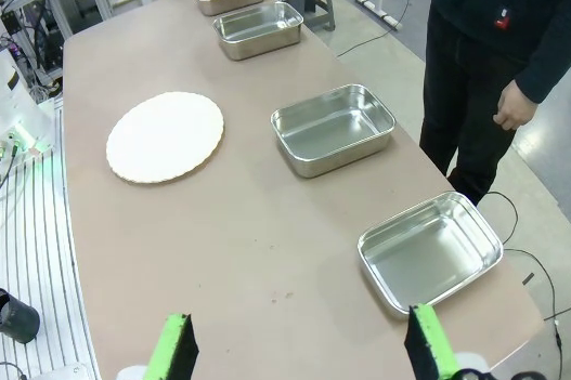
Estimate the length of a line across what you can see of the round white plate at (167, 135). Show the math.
Actual size ≈ 22.3 cm
Edges: (109, 165), (219, 110)
Size in the image = √((219 - 109)² + (165 - 110)²) = 123 px
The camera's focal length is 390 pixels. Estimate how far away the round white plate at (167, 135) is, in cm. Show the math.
Depth = focal length × actual size / size in the image = 390 × 22.3 / 123 = 70.7 cm
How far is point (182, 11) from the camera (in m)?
0.961
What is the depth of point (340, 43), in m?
2.262
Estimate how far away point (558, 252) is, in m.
1.398
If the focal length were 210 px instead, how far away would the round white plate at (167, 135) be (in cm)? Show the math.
Depth = focal length × actual size / size in the image = 210 × 22.3 / 123 = 38.1 cm
